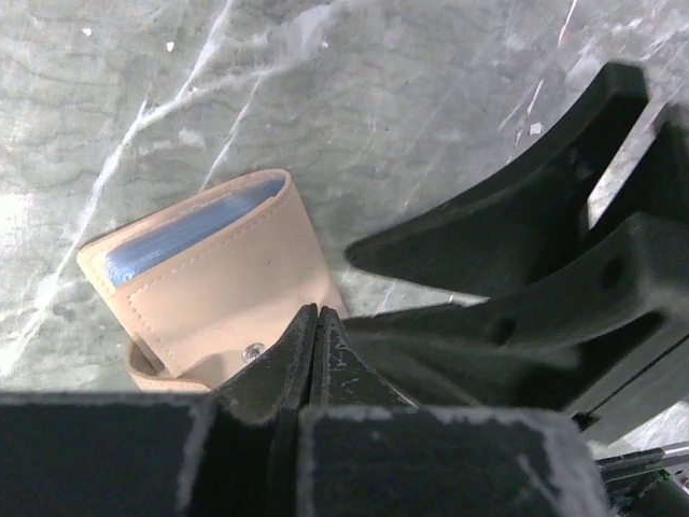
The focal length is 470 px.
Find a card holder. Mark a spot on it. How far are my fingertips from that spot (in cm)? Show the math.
Where the fingertips would meet: pixel (320, 316), depth ~ 14.9 cm
Card holder: pixel (206, 274), depth ~ 17.6 cm
Ahead = object depth - fingertip depth = 17.6 - 14.9 = 2.7 cm
Right of the fingertips ~ -4.5 cm
Down from the fingertips ~ -1.3 cm
Straight-line distance = sqrt(ahead**2 + right**2 + down**2) = sqrt(2.7**2 + (-4.5)**2 + (-1.3)**2) = 5.4 cm
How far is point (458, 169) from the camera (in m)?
0.212
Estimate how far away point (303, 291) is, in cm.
20.0
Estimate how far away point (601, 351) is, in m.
0.107
